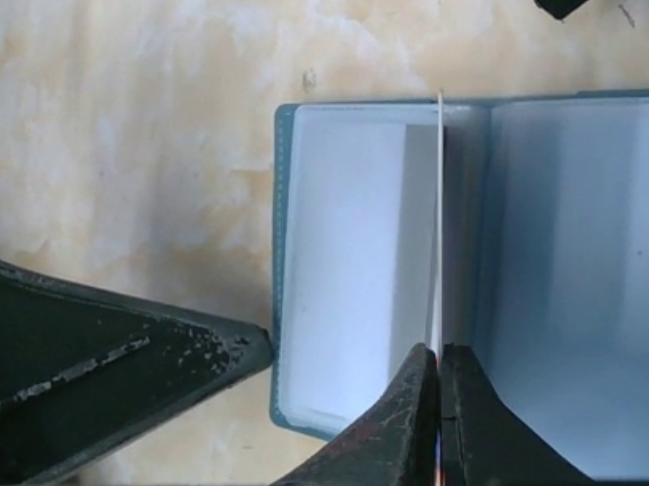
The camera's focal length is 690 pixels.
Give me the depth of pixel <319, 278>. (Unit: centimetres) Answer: 20.8 centimeters
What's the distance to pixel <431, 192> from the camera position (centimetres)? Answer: 18.0 centimeters
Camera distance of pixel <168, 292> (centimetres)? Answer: 27.6 centimeters
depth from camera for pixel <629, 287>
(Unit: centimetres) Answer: 15.2 centimeters
